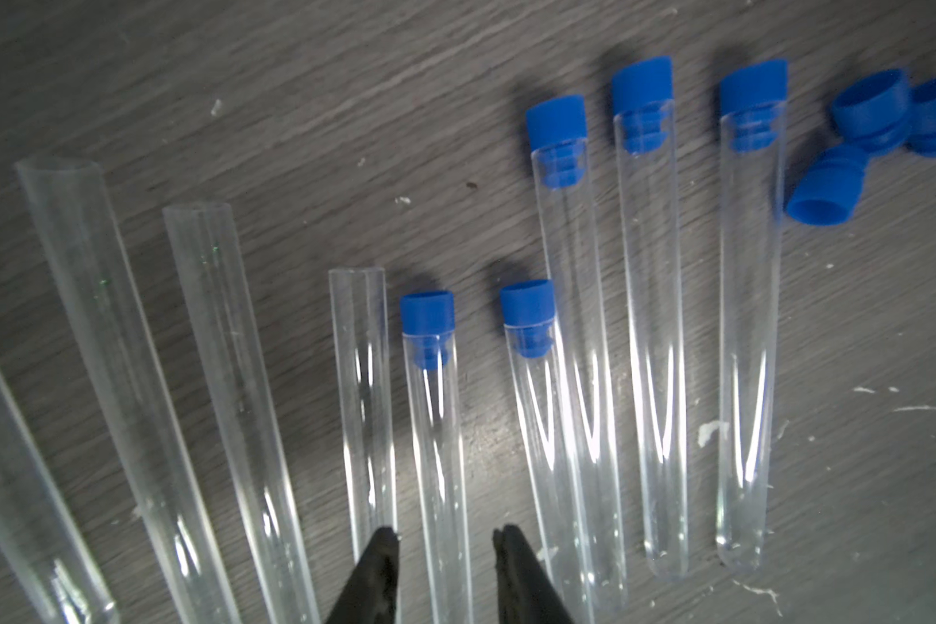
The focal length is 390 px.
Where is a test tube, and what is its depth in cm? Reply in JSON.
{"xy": [64, 185], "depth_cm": 10.0}
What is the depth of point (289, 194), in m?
0.108
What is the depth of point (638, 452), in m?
0.139
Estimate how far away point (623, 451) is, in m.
0.138
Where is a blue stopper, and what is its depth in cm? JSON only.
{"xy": [822, 204], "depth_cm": 12.2}
